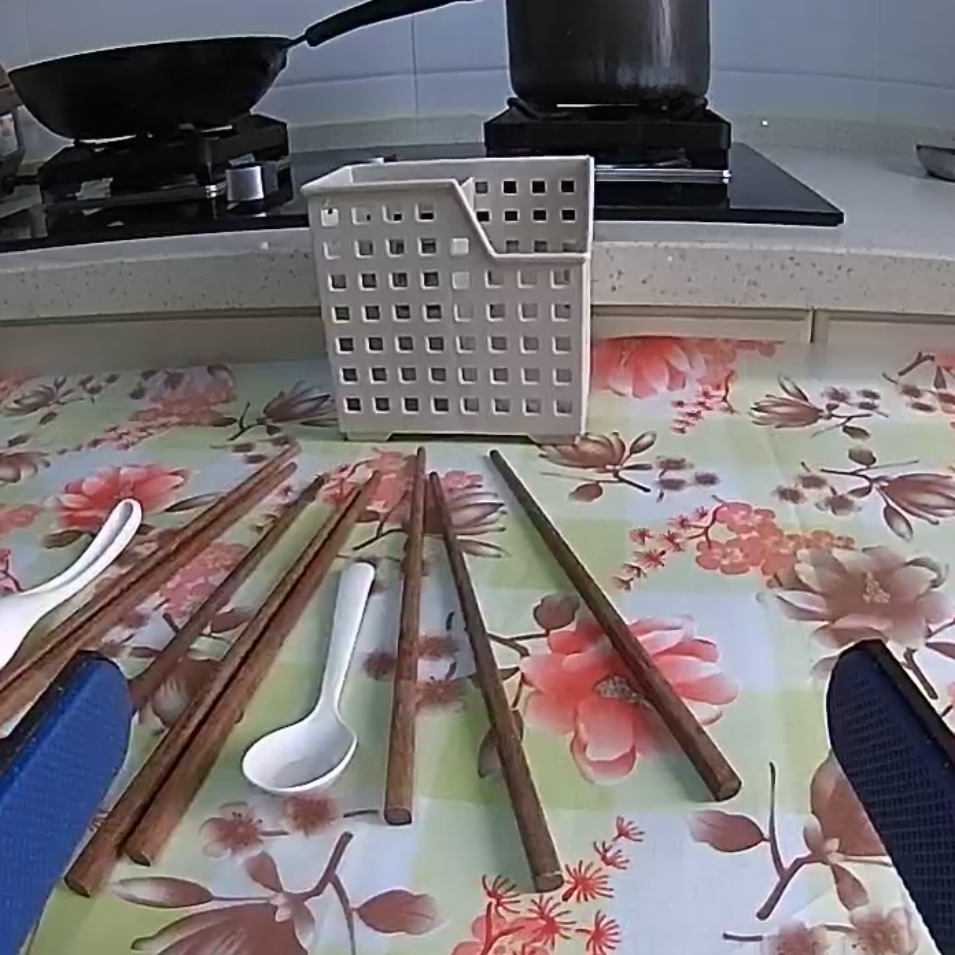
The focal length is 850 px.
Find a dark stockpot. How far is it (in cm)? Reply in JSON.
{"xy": [608, 2], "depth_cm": 62.5}
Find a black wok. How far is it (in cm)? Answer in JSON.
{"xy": [104, 95], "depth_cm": 69.0}
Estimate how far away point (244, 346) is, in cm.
57.4
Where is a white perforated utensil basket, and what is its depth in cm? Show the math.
Position in the image: (447, 268)
Edges: (320, 297), (589, 297)
Size in the image = 589 - 320 = 269 px
Real size ≈ 14.2 cm
Depth = focal length * real size / size in the image = 850 * 14.2 / 269 = 44.9 cm
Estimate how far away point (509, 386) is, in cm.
45.1
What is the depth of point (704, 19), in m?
0.66
